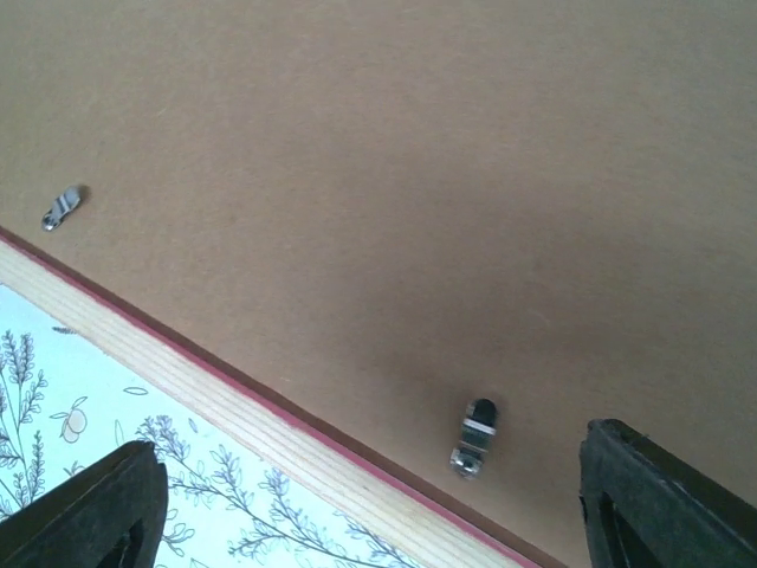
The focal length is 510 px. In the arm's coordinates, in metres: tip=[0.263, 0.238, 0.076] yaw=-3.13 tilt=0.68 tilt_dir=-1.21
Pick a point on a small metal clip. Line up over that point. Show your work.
Small metal clip: pixel (483, 413)
Spot straight below the gripper: (410, 436)
Gap right in the picture ≈ 0.022 m
Gap up in the picture ≈ 0.007 m
Picture right, in the arm's axes = (cos(yaw), sin(yaw)) = (cos(-3.13), sin(-3.13)) = (-1.000, -0.012)
Picture up, in the arm's axes = (-sin(yaw), cos(yaw)) = (0.012, -1.000)
Move = gap right × picture right + gap up × picture up = 0.022 × (-1.000, -0.012) + 0.007 × (0.012, -1.000) = (-0.022, -0.007) m
Target = tip + move = (0.263, 0.238) + (-0.022, -0.007) = (0.241, 0.231) m
Distance to move = √((-0.022)² + (-0.007)²) = 0.023 m
Lined up already (within 0.02 m)? 0.023 ≥ 0.02, so no
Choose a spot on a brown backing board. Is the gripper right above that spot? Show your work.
Brown backing board: pixel (444, 201)
Spot straight below the gripper: (410, 436)
Gap right in the picture ≈ 0.014 m
Gap up in the picture ≈ 0.073 m
Picture right, in the arm's axes = (cos(yaw), sin(yaw)) = (cos(-3.13), sin(-3.13)) = (-1.000, -0.012)
Picture up, in the arm's axes = (-sin(yaw), cos(yaw)) = (0.012, -1.000)
Move = gap right × picture right + gap up × picture up = 0.014 × (-1.000, -0.012) + 0.073 × (0.012, -1.000) = (-0.013, -0.073) m
Target = tip + move = (0.263, 0.238) + (-0.013, -0.073) = (0.250, 0.165) m
Distance to move = √((-0.013)² + (-0.073)²) = 0.074 m
Lined up (within 0.02 m)? 0.074 ≥ 0.02, so no
